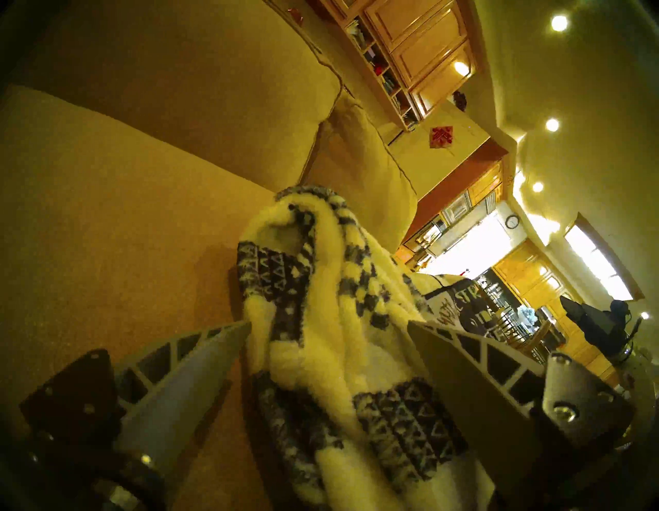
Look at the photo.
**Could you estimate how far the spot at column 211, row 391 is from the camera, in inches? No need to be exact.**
The depth is 3 in.

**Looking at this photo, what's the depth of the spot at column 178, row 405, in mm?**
Roughly 66 mm from the viewpoint.

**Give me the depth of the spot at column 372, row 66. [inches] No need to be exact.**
The spot at column 372, row 66 sits about 71 in away.

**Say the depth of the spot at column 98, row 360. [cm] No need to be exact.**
About 6 cm.

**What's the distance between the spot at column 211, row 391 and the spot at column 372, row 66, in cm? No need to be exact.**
Somewhere around 234 cm.

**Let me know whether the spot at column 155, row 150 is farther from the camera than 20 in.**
No

